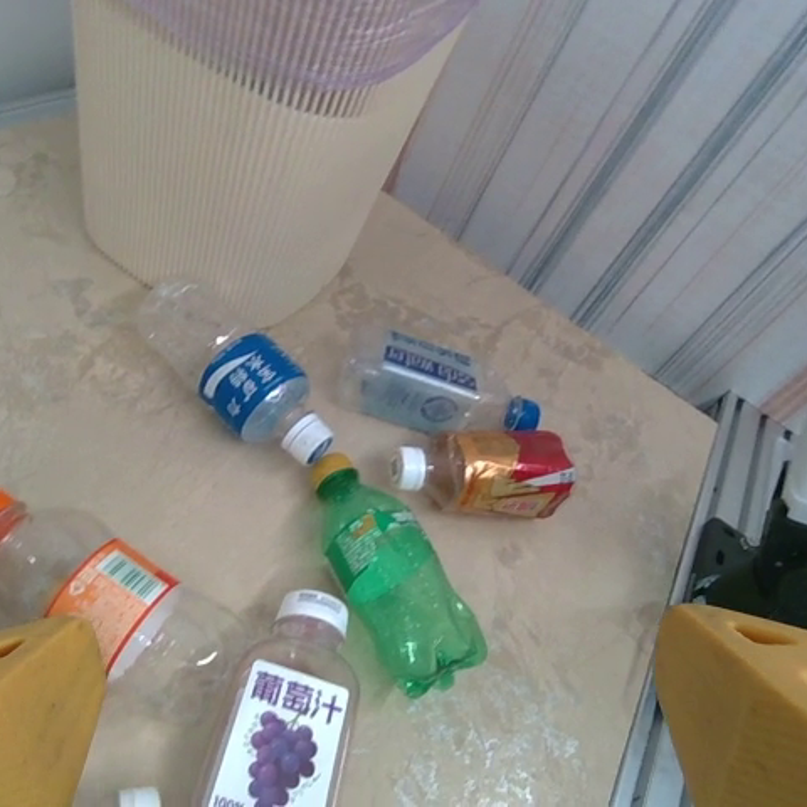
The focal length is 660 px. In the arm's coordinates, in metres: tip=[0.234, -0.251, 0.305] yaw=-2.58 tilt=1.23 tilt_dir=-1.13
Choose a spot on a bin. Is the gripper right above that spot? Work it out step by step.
Bin: pixel (241, 152)
Where the gripper would land: below the image
Gap right in the image ~ -0.045 m
Gap up in the image ~ 0.356 m
Image right, in the arm's axes = (cos(yaw), sin(yaw)) = (cos(-2.58), sin(-2.58)) = (-0.846, -0.533)
Image up, in the arm's axes = (-sin(yaw), cos(yaw)) = (0.533, -0.846)
Move = gap right * image right + gap up * image up = -0.045 * (-0.846, -0.533) + 0.356 * (0.533, -0.846) = (0.228, -0.277) m
Target = tip + move = (0.234, -0.251) + (0.228, -0.277) = (0.462, -0.528) m
Length of the move = sqrt(0.228**2 + (-0.277)**2) = 0.359 m
Lined up (within 0.02 m)? 0.359 >= 0.02, so no
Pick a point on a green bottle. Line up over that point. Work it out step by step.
Green bottle: pixel (399, 580)
Where the gripper would land: below the image
Gap right in the image ~ 0.099 m
Gap up in the image ~ 0.146 m
Image right, in the arm's axes = (cos(yaw), sin(yaw)) = (cos(-2.58), sin(-2.58)) = (-0.846, -0.533)
Image up, in the arm's axes = (-sin(yaw), cos(yaw)) = (0.533, -0.846)
Move = gap right * image right + gap up * image up = 0.099 * (-0.846, -0.533) + 0.146 * (0.533, -0.846) = (-0.006, -0.176) m
Target = tip + move = (0.234, -0.251) + (-0.006, -0.176) = (0.228, -0.427) m
Length of the move = sqrt((-0.006)**2 + (-0.176)**2) = 0.176 m
Lined up before moving (within 0.02 m)? 0.176 >= 0.02, so no
